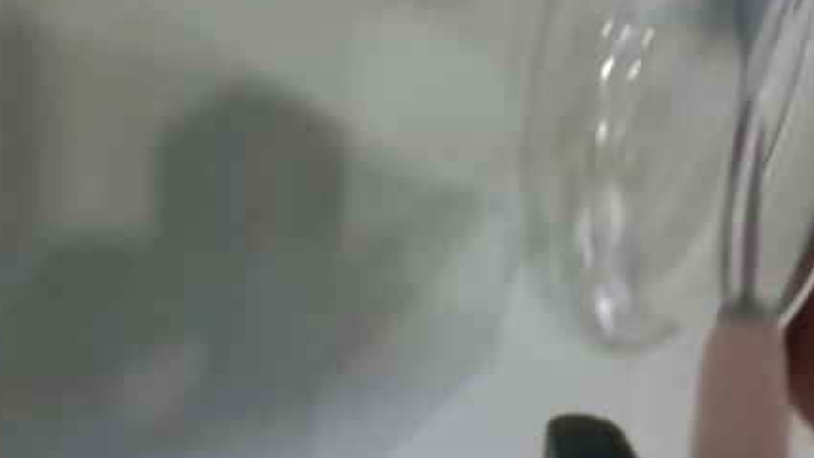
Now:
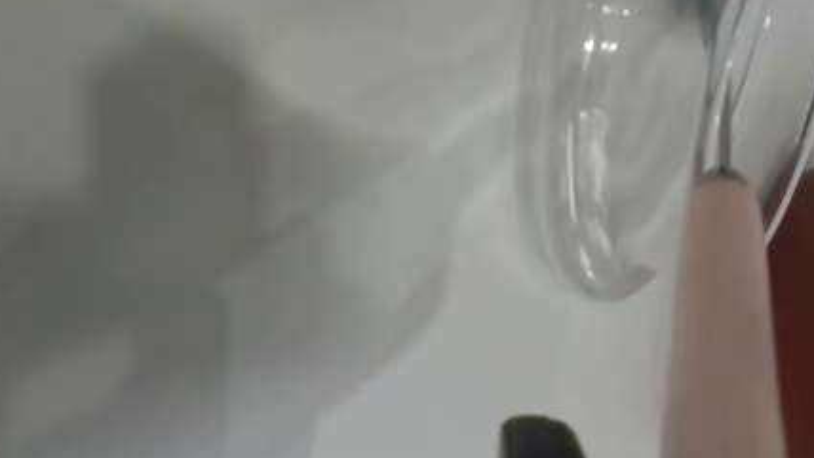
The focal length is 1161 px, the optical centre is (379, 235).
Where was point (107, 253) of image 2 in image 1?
[162, 233]
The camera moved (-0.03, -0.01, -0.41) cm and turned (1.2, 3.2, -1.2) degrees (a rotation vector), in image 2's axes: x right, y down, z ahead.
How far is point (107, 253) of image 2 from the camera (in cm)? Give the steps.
Match in image 1: (162, 233)
Lens distortion: small
With the camera's turn undone = (162, 233) rotated by (-1.2, -3.2, 1.2) degrees = (94, 252)
Shift in x = 94 - 107 = -13 px
Pixels from centre = 94 - 379 = -285 px
Depth = (focal length * move right - pixels from centre * move ahead) / shift = (1161 * (-0.03) - (-285) * (-0.41)) / (-13) = (-34.83 - 116.85) / (-13) = -151.68 / (-13) = 11.7 cm
